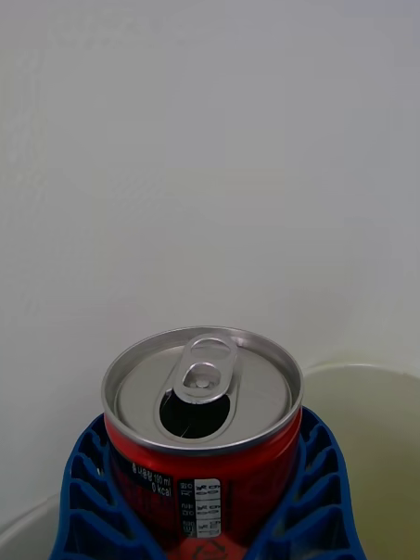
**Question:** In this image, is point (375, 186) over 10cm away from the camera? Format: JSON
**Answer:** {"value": true}

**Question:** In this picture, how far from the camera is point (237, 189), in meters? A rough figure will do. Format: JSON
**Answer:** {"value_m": 0.23}

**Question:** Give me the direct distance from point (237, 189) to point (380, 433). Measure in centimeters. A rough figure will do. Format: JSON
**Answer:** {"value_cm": 29}

